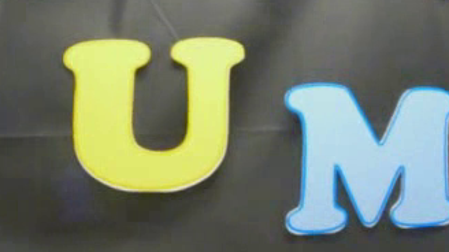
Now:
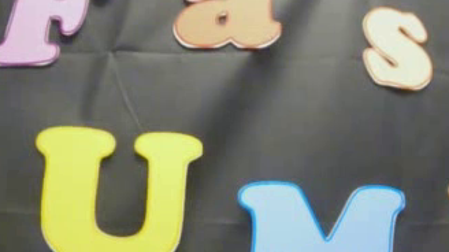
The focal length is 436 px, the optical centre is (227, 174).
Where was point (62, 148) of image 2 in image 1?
[92, 62]
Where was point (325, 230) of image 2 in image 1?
[378, 134]
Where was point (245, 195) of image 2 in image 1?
[292, 98]
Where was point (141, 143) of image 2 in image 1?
[178, 49]
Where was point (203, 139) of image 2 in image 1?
[243, 42]
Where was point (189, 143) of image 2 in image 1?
[229, 47]
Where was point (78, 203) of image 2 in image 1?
[114, 117]
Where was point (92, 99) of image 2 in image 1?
[121, 12]
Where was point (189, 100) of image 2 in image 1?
[225, 7]
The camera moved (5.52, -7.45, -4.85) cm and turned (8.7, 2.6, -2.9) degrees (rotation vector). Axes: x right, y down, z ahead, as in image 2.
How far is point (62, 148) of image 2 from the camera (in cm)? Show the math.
Match in image 1: (92, 62)
Lens distortion: too large to triangulate
Depth ~ 87.2 cm
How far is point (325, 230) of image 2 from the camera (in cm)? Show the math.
Match in image 1: (378, 134)
Lens distortion: too large to triangulate
Depth ~ 88.0 cm
